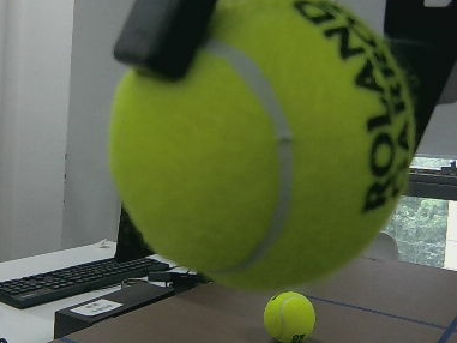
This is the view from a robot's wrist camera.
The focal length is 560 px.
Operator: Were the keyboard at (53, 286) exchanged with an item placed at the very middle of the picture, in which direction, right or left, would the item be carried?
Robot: left
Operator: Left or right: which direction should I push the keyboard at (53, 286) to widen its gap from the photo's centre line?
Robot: left
